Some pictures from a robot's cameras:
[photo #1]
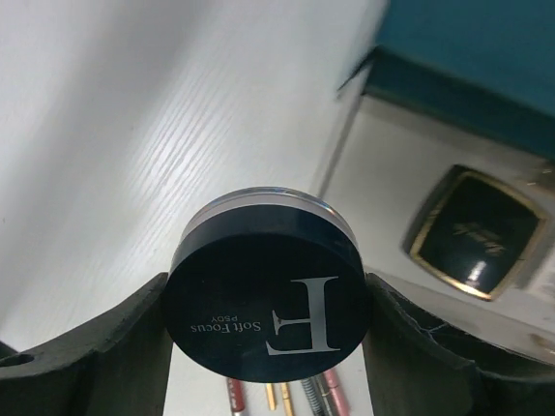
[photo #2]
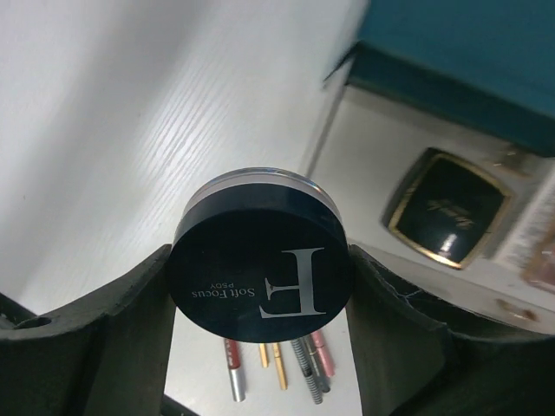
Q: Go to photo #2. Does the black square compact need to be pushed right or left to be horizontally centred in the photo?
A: left
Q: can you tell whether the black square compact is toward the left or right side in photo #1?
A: right
